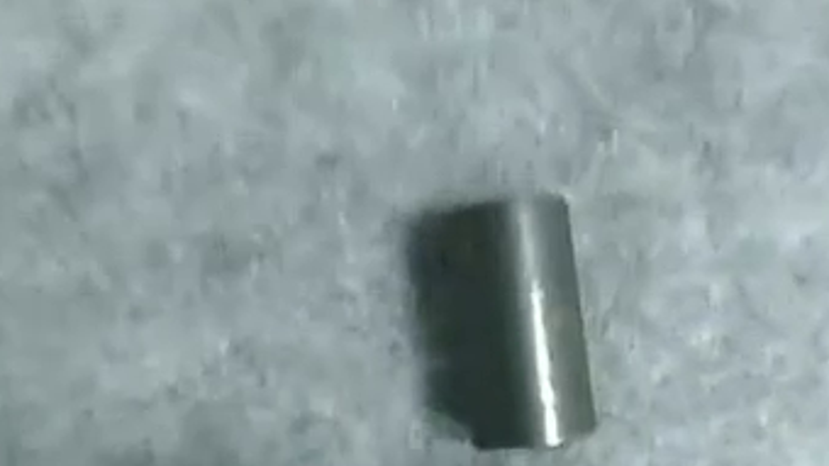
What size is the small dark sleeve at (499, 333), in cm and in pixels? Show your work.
Real size ~ 3.4 cm
Opposite edges: (482, 200), (515, 447)
Apparent size = sqrt((515 - 482)**2 + (447 - 200)**2) = 249 px
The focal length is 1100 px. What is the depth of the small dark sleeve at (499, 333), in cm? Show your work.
Distance from the camera = focal length * real size / apparent size = 1100 * 3.4 / 249 = 15.0 cm
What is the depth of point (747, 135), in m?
0.161
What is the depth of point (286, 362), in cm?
16.1
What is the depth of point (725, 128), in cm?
16.1
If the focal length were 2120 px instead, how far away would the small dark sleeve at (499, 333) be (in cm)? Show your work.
Distance from the camera = focal length * real size / apparent size = 2120 * 3.4 / 249 = 28.9 cm
